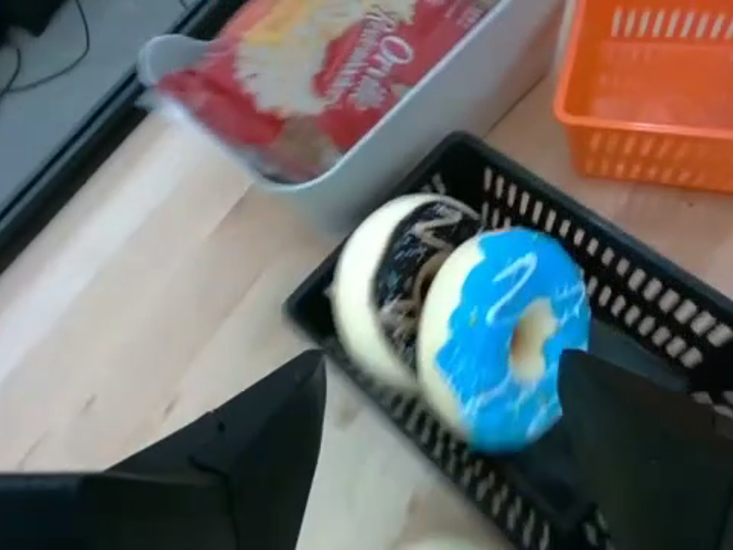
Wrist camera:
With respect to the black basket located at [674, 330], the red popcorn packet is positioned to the left in the frame.
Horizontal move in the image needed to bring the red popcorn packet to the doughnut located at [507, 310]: right.
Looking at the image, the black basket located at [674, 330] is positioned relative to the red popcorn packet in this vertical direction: down.
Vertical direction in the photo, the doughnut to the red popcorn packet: up.
